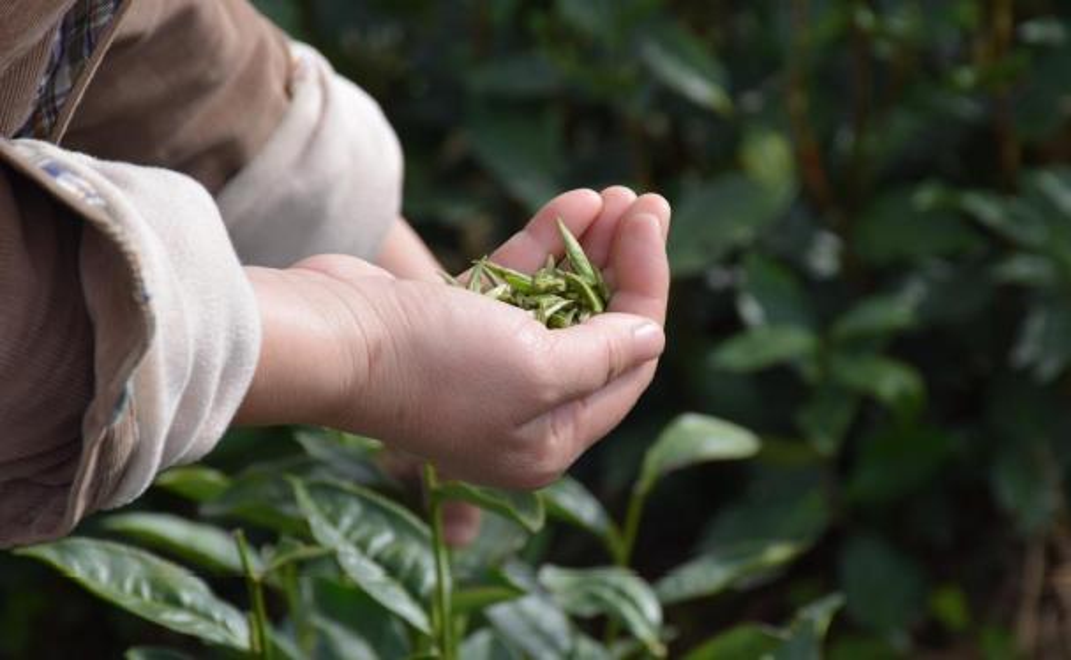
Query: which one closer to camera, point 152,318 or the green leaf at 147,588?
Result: point 152,318
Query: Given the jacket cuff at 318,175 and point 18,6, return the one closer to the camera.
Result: point 18,6
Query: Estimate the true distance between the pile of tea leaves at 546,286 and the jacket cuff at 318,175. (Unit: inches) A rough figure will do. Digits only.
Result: 6
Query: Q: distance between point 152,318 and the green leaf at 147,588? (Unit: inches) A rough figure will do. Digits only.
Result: 8
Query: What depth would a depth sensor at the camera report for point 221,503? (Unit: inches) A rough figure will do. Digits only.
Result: 42
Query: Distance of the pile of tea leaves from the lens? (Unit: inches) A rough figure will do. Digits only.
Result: 40
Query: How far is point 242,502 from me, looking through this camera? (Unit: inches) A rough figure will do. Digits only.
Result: 41
